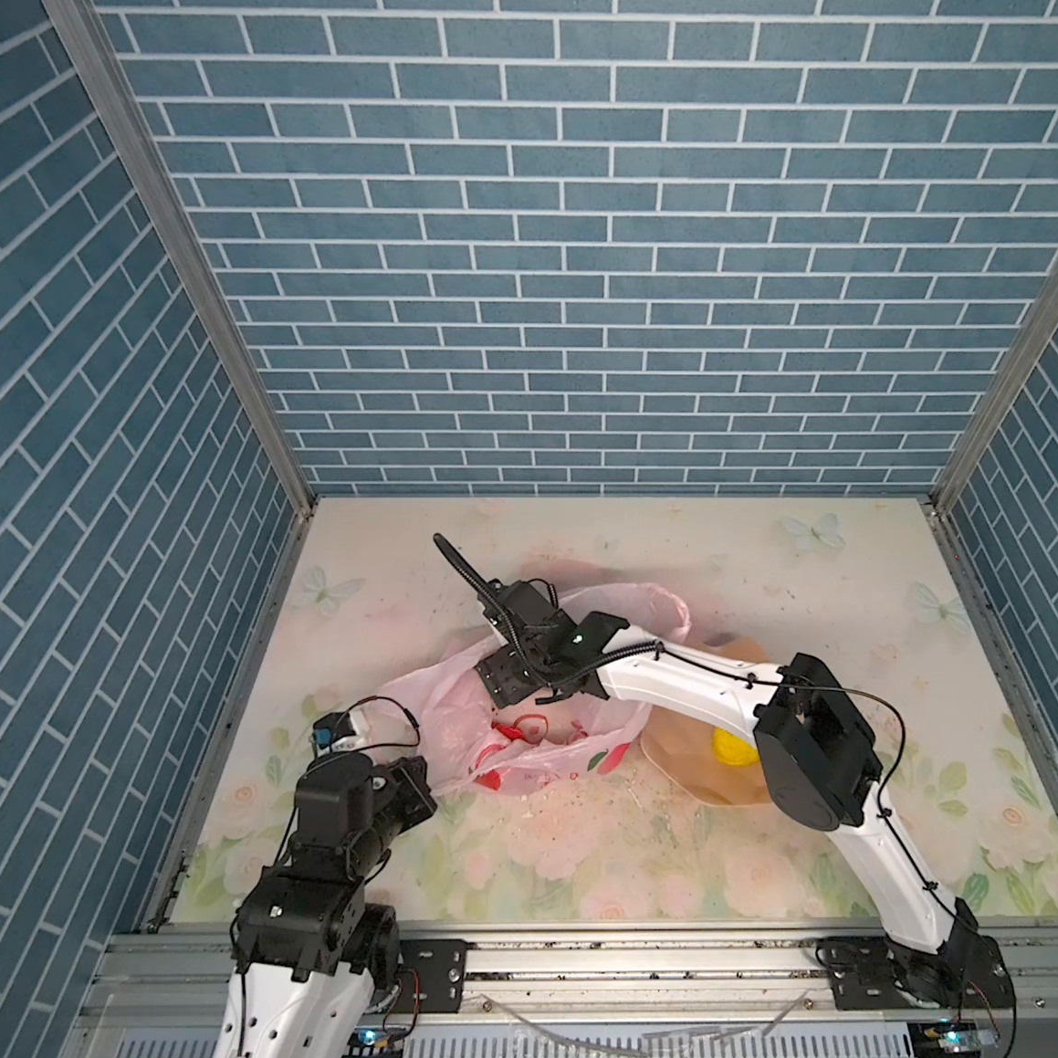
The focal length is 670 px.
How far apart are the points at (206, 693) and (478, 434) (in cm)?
57.9
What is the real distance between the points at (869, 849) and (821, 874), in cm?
27.9
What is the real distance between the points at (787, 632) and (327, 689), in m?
0.706
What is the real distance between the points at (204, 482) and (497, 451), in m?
0.457
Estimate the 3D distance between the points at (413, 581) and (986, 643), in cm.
93.3
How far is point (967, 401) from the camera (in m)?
1.120
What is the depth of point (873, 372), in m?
1.074
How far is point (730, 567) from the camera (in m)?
1.149
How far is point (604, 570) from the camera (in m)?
1.147
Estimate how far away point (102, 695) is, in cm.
76.3
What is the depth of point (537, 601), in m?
0.731
